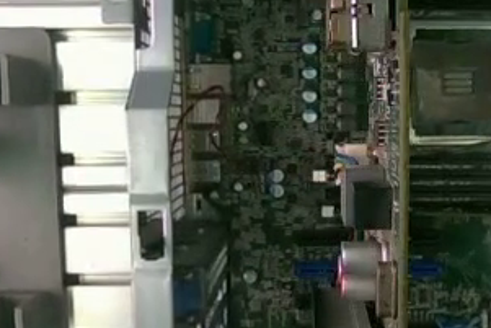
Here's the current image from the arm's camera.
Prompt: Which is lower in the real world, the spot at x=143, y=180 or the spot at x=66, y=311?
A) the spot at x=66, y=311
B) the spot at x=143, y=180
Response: A

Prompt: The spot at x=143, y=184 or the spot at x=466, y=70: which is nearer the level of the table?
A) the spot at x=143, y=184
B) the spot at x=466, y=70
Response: B

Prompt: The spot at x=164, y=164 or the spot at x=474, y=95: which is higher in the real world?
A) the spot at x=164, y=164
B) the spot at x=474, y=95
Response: A

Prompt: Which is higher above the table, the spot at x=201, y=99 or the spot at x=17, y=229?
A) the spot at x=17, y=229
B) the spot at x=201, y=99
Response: B

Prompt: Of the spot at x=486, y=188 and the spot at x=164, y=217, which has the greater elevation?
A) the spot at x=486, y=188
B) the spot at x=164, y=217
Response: B

